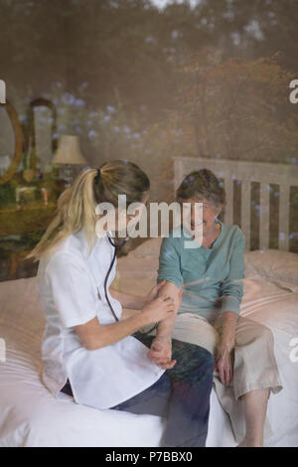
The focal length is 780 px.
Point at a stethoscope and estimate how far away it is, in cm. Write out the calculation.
Pixel: (109, 270)
Endpoints: (108, 232), (142, 333)
Size in pixels = sqrt((142 - 108)^2 + (333 - 232)^2) = 107 px
Actual size: about 43.0 cm
Distance = focal length * actual size / size in pixels = 780 * 43.0 / 107 = 313.5 cm
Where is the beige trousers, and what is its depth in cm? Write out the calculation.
Pixel: (243, 366)
Endpoints: (191, 313), (272, 433)
Size in pixels = sqrt((272 - 191)^2 + (433 - 313)^2) = 145 px
Actual size: about 59.2 cm
Distance = focal length * actual size / size in pixels = 780 * 59.2 / 145 = 318.5 cm
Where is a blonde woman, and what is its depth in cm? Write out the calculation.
Pixel: (102, 325)
Endpoints: (65, 192), (164, 444)
Size in pixels = sqrt((164 - 65)^2 + (444 - 192)^2) = 271 px
Actual size: about 106.7 cm
Distance = focal length * actual size / size in pixels = 780 * 106.7 / 271 = 307.1 cm
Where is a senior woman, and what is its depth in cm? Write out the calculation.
Pixel: (219, 306)
Endpoints: (185, 179), (256, 445)
Size in pixels = sqrt((256 - 185)^2 + (445 - 179)^2) = 275 px
Actual size: about 113.2 cm
Distance = focal length * actual size / size in pixels = 780 * 113.2 / 275 = 321.1 cm
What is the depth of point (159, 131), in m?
3.581
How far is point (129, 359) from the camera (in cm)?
311.7
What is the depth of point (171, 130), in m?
3.563
